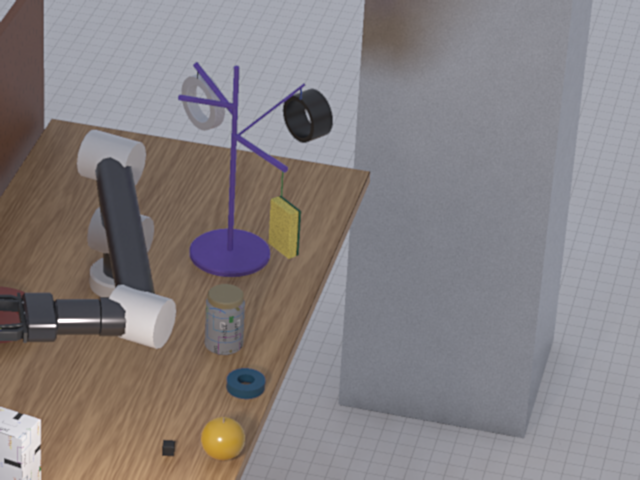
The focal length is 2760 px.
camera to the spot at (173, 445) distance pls approximately 4.84 meters
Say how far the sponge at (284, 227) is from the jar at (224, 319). approximately 0.22 meters
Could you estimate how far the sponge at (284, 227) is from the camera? approximately 5.16 meters
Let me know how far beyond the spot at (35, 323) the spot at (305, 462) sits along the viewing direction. approximately 1.44 meters
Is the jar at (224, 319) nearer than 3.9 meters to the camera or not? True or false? false
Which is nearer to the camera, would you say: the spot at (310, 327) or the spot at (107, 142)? the spot at (107, 142)
